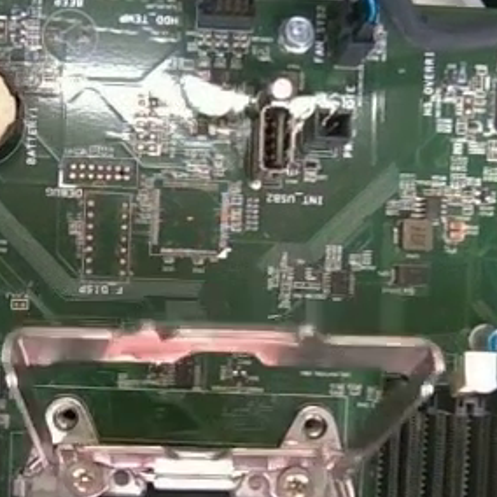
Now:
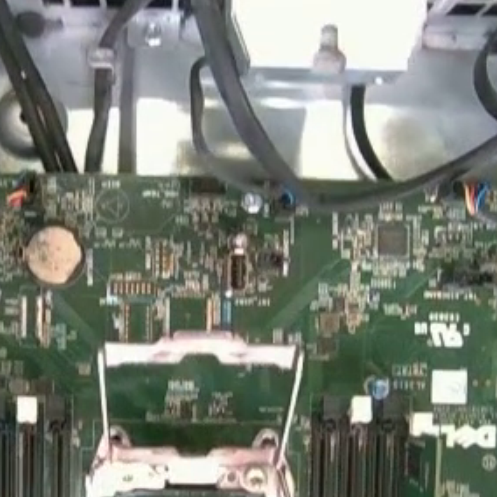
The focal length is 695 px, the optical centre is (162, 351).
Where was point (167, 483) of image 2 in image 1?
[150, 489]
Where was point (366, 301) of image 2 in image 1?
[475, 204]
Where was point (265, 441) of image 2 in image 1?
[310, 424]
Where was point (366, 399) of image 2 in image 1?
[486, 357]
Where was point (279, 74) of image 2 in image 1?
out of view
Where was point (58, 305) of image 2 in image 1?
out of view
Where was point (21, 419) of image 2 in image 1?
out of view
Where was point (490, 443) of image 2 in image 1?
out of view
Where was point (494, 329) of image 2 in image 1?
out of view
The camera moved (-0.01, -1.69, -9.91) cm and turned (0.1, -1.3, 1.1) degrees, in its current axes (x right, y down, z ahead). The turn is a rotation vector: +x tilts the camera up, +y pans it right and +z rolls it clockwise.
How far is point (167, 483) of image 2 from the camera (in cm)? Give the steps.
Same point in image 1: (150, 489)
Lens distortion: small
Without the rotation = (150, 489) rotated by (-0.1, 1.3, -1.1) degrees = (168, 490)
Parallax in y = 490 - 483 = 7 px, too small to triangulate
Estimated depth ≈ 25.5 cm
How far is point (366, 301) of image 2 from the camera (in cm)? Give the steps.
Same point in image 1: (475, 204)
Lens distortion: small
Without the rotation = (475, 204) rotated by (-0.1, 1.3, -1.1) degrees = (491, 198)
Parallax in x = 491 - 366 = 125 px
Pixels from centre = 491 - 162 = 329 px
Depth = (focal length × move right - pixels from centre × move ahead) / parallax = (695 × (-0.01) - 329 × (-9.91)) / 125 = (-6.95 - (-3260.39)) / 125 = 3253.44 / 125 = 26.0 cm
